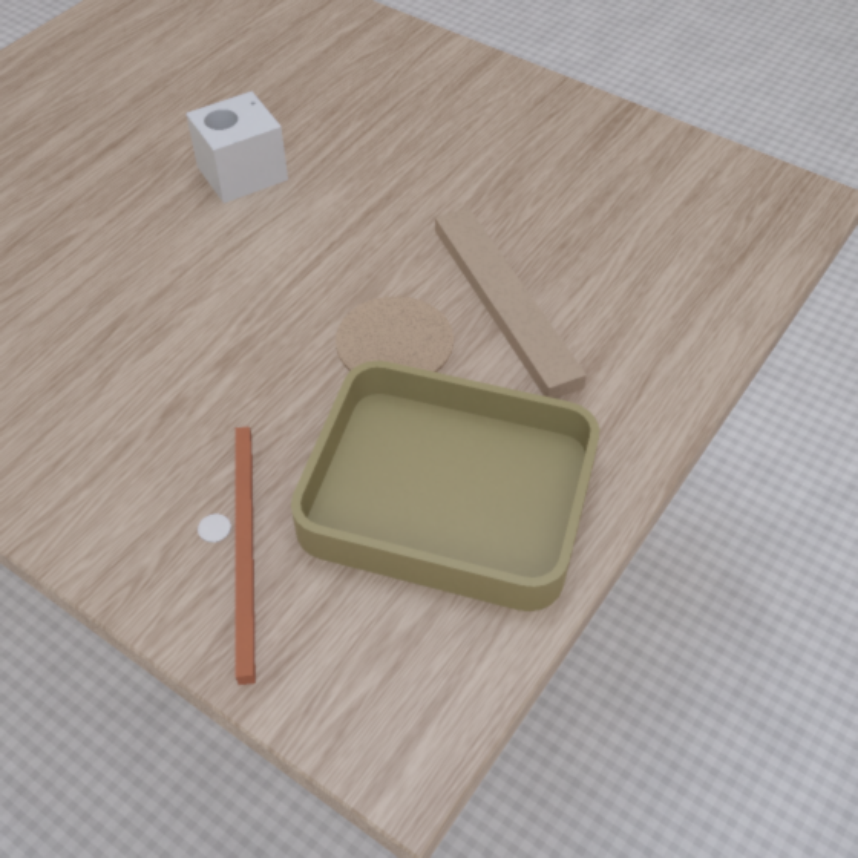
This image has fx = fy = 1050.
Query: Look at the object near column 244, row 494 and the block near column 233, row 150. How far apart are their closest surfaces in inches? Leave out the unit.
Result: 11.2
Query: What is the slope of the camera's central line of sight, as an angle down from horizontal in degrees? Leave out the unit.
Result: 52
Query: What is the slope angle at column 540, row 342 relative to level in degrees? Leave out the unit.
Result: 0
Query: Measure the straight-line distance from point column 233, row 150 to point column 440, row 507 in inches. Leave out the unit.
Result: 16.1
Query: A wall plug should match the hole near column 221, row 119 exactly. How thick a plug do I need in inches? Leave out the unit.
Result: 1.3
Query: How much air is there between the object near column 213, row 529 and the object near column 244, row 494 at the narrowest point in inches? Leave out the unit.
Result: 0.2
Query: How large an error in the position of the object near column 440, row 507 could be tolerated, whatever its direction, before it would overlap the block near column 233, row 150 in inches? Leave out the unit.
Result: 10.8
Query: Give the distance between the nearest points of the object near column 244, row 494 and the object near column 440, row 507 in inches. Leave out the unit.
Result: 1.2
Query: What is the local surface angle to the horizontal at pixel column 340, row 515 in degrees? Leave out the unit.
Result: 0
